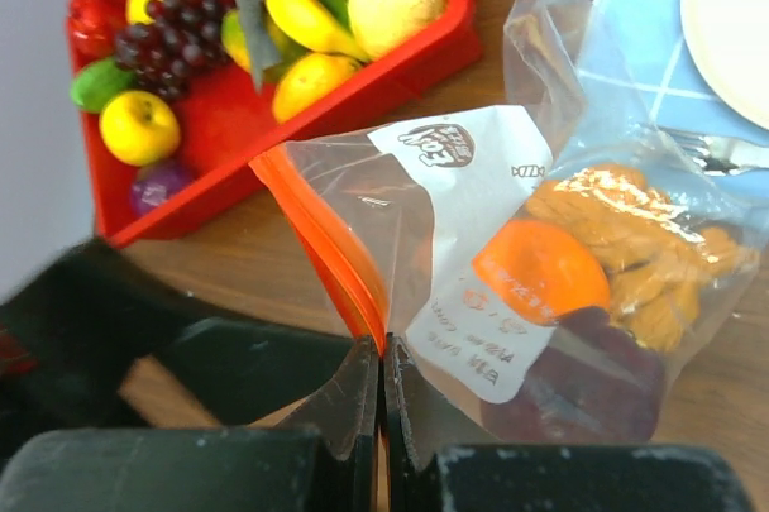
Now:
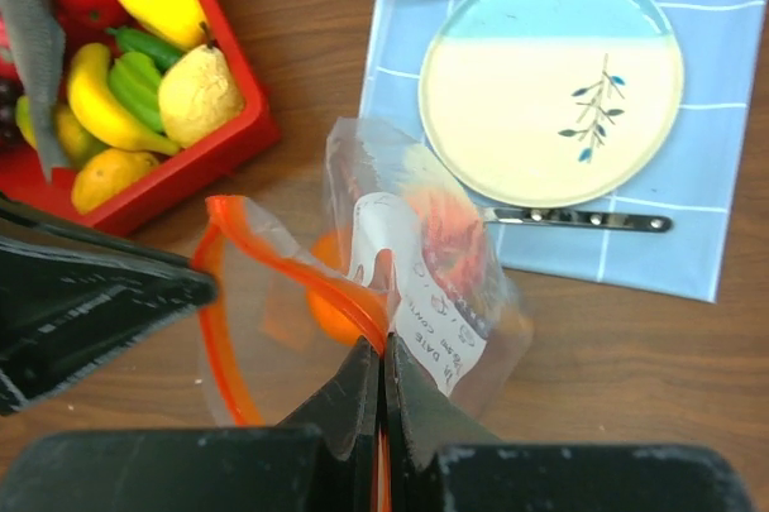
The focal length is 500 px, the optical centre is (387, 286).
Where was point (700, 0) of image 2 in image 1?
out of view
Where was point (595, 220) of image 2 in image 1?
out of view
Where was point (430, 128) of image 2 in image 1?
[693, 31]
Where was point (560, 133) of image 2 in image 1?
out of view
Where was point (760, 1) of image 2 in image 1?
out of view
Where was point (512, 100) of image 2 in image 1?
out of view
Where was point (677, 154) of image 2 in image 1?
out of view
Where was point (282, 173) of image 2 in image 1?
[479, 96]
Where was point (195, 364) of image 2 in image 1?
hidden
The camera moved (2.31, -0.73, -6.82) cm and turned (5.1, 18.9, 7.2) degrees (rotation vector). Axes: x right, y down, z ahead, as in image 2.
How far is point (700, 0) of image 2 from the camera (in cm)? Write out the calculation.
Same point in image 1: out of view, so can't triangulate
Depth by eye ~ 39.6 cm
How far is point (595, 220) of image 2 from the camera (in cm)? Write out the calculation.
Same point in image 1: out of view, so can't triangulate
Depth by eye ~ 40.0 cm
